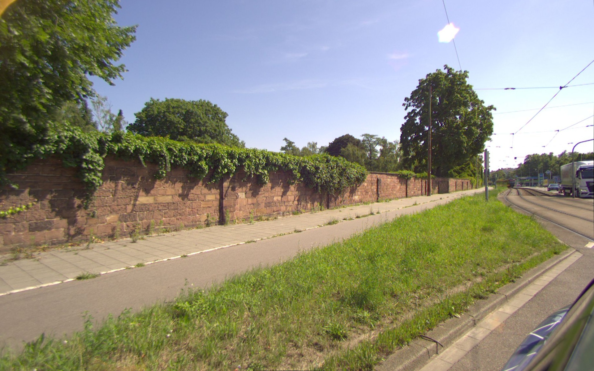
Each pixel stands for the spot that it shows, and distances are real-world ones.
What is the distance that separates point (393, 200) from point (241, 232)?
17229 millimetres

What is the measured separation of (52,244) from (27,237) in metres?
0.43

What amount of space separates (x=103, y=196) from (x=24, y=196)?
4.74ft

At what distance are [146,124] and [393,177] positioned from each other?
4731 centimetres

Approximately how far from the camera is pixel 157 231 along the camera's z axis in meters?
8.25

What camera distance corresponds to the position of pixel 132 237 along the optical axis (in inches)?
289

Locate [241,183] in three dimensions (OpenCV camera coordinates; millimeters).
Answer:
(-1825, 52, 10886)

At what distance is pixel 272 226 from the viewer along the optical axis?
968 cm

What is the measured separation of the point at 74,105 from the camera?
54.5 metres

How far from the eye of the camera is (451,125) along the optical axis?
121 ft

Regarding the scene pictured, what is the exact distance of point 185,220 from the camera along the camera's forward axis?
8.99 metres

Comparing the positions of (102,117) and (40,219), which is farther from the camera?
(102,117)

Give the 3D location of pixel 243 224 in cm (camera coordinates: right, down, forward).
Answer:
(-159, 133, 993)

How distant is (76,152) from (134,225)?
213cm

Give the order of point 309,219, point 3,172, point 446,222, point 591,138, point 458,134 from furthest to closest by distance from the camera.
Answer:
1. point 458,134
2. point 591,138
3. point 309,219
4. point 446,222
5. point 3,172

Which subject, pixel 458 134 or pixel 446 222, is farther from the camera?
pixel 458 134

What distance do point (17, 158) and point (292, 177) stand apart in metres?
8.99

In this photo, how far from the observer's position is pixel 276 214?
40.8 ft

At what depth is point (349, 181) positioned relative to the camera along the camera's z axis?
695 inches

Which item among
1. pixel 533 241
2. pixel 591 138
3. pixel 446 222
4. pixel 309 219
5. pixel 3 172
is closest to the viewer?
pixel 3 172

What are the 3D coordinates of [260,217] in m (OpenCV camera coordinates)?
(-1.22, 1.26, 11.46)

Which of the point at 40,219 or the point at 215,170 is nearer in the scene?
the point at 40,219

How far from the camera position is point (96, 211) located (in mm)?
7105
